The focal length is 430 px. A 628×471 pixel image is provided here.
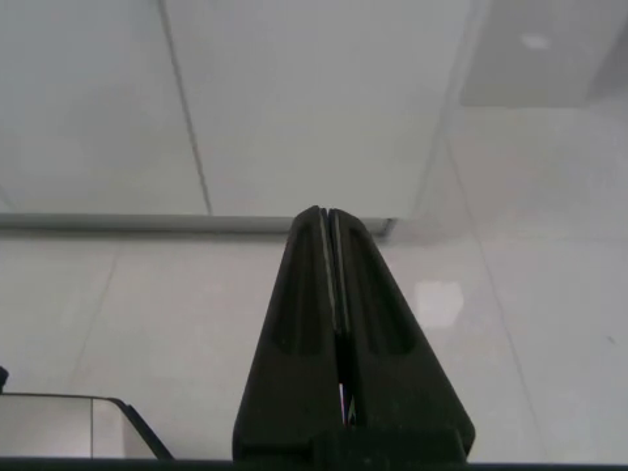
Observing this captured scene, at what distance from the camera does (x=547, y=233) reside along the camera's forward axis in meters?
0.967

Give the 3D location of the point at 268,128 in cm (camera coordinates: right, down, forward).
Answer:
(-7.3, -17.1, 68.6)

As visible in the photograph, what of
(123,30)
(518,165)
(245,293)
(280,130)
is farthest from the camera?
(518,165)

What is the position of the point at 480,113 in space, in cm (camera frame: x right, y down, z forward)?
(47.1, -34.6, 122.6)

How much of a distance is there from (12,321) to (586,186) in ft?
4.259

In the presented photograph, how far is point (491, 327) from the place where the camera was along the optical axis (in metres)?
0.818

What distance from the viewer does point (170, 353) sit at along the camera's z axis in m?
0.760

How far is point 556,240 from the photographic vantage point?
3.130ft

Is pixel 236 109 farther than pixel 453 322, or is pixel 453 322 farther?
pixel 453 322

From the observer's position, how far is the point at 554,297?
0.864m

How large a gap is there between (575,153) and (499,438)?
2.588 ft

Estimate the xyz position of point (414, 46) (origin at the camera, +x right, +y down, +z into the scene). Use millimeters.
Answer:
(136, -258, 588)

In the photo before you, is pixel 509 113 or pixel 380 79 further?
pixel 509 113

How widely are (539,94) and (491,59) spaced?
0.209 m

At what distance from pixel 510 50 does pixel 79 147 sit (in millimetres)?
1094

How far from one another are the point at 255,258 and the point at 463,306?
0.425 m

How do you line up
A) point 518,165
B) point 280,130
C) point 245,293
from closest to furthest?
1. point 280,130
2. point 245,293
3. point 518,165

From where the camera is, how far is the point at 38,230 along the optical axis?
36.42 inches

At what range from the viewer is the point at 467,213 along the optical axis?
0.996m

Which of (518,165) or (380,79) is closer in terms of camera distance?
(380,79)

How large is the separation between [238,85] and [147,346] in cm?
48.6

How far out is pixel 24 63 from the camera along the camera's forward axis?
0.585 metres

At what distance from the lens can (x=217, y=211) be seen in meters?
0.836
